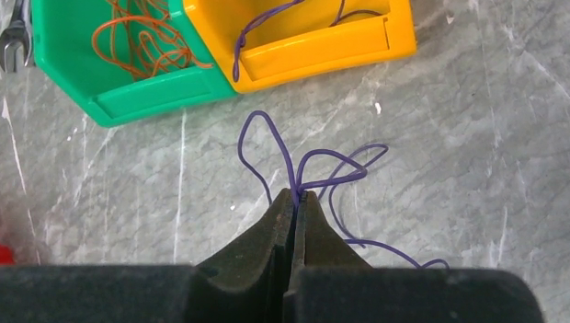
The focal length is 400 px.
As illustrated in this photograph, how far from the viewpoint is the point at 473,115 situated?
23.8 centimetres

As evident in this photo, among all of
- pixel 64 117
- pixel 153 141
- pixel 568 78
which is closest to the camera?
pixel 568 78

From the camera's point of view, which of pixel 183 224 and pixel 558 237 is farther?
pixel 183 224

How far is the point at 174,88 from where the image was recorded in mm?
277

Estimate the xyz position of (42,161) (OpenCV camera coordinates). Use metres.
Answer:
(-0.225, 0.000, 0.386)

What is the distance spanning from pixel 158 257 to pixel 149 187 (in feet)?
0.186

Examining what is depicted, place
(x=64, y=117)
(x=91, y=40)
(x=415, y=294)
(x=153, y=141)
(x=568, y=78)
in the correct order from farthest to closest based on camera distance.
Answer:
(x=64, y=117) > (x=153, y=141) > (x=91, y=40) > (x=568, y=78) > (x=415, y=294)

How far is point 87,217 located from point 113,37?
0.157 m

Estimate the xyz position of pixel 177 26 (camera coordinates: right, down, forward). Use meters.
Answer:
(-0.062, -0.079, 0.235)

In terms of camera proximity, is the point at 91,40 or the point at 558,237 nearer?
the point at 558,237

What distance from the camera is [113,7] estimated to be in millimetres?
314

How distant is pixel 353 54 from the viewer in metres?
0.233

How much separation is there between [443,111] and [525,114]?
47 mm

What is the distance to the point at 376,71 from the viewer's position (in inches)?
10.33

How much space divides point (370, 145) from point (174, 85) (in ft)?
0.456

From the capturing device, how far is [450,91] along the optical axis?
243mm

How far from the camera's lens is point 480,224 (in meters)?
0.236

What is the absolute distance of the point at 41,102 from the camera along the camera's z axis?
15.30 inches

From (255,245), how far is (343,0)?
223 mm

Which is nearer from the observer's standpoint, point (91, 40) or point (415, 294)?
point (415, 294)

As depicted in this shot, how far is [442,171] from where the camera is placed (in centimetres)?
24.5

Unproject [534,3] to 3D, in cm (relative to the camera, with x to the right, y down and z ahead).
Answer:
(15.0, -9.5, 22.5)

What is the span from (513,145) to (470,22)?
81mm
